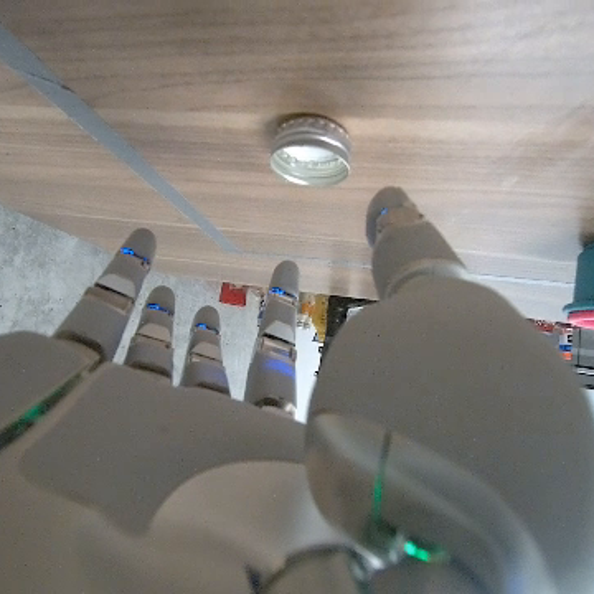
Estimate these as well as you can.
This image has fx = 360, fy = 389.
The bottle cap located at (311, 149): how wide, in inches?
~1.4 inches
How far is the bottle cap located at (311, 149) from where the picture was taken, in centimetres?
~16.4 centimetres
